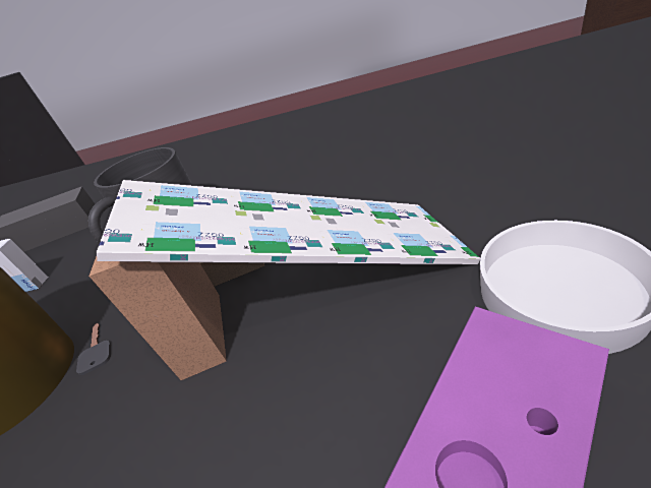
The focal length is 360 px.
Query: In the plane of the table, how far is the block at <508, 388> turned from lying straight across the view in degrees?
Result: 53 degrees
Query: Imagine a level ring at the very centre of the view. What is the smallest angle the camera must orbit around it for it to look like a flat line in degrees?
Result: 37 degrees
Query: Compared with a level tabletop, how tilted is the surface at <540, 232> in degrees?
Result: 88 degrees
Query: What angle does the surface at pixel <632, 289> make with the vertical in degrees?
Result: 90 degrees
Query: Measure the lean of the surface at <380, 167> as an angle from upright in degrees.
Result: 90 degrees
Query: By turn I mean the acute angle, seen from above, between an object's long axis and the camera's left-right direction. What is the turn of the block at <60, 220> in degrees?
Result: 21 degrees
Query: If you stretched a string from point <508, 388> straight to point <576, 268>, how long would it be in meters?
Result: 0.125 m
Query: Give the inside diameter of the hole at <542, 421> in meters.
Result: 0.012 m
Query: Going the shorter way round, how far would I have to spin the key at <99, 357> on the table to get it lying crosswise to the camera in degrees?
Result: 63 degrees
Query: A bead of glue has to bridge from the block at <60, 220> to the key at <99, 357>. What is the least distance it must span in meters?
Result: 0.234 m
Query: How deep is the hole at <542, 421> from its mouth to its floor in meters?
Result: 0.019 m
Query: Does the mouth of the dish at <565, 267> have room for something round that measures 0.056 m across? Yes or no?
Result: Yes
